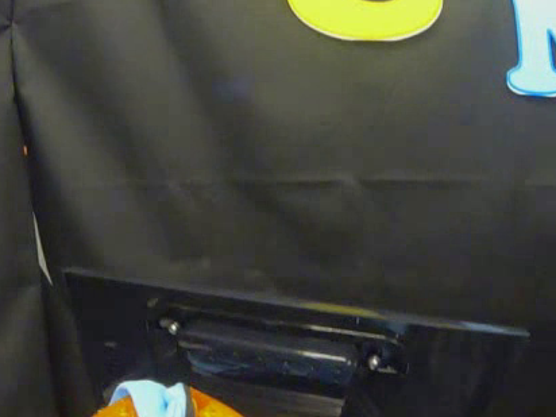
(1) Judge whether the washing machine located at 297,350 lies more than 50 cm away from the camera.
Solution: No
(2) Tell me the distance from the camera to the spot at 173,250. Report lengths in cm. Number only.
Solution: 79.2
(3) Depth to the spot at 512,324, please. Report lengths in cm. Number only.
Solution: 81.1
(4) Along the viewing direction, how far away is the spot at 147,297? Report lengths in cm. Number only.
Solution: 31.1
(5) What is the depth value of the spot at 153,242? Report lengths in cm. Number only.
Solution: 78.1
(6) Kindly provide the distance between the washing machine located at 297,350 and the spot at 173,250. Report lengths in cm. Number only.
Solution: 54.9
